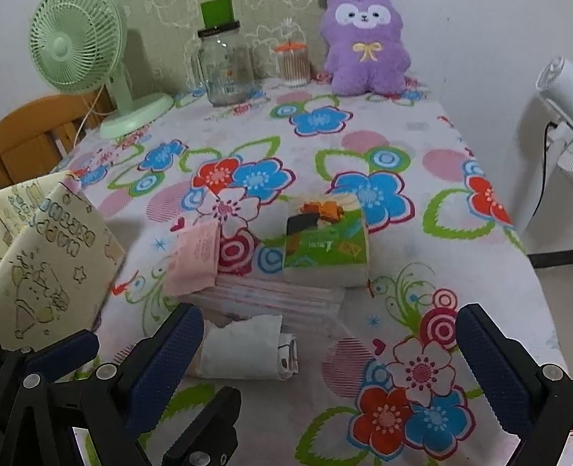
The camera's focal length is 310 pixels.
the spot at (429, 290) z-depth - 0.183 metres
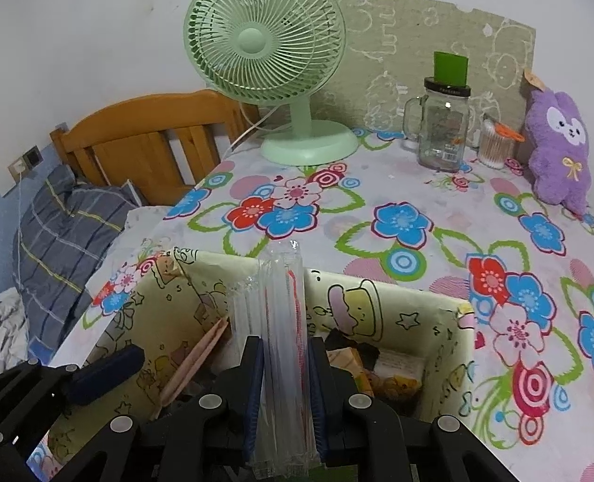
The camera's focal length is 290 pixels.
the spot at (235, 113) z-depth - 0.573 metres
